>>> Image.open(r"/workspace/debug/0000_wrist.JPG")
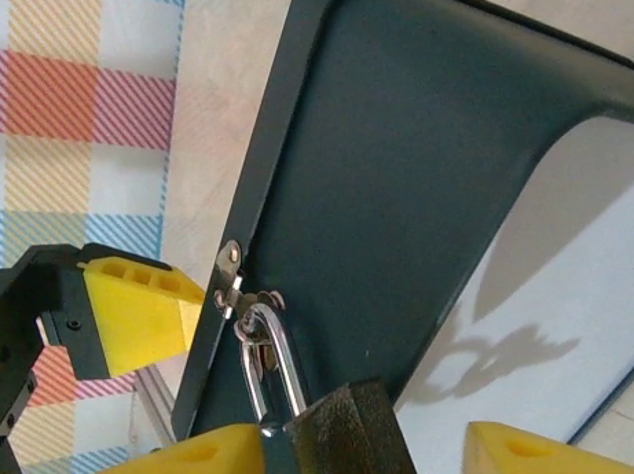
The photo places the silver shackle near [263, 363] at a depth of 135 millimetres.
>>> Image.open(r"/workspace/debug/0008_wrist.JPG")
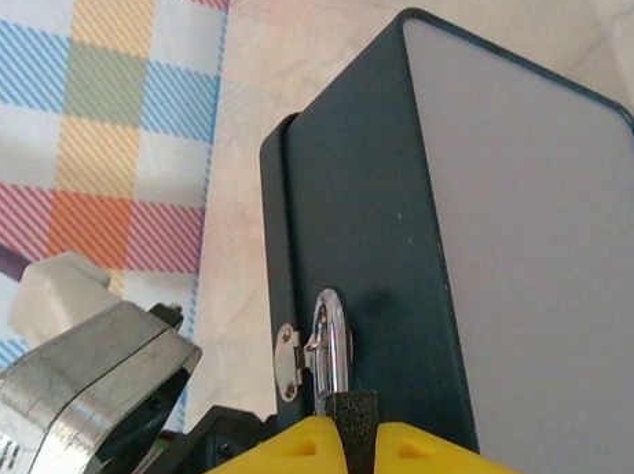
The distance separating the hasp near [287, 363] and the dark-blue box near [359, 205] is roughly 51 millimetres.
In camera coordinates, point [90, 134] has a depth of 653 millimetres.
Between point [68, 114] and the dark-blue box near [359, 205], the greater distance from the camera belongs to point [68, 114].
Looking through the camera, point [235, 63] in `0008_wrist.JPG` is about 620 millimetres away.
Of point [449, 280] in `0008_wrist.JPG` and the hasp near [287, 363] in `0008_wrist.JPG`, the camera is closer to point [449, 280] in `0008_wrist.JPG`.
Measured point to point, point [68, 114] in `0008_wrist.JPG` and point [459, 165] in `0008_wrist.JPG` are 613 millimetres apart.
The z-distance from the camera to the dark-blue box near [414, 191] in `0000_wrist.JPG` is 95 millimetres.
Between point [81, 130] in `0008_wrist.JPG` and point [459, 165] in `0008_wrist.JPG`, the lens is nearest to point [459, 165] in `0008_wrist.JPG`.
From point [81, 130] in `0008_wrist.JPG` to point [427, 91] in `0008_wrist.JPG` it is 601 millimetres.
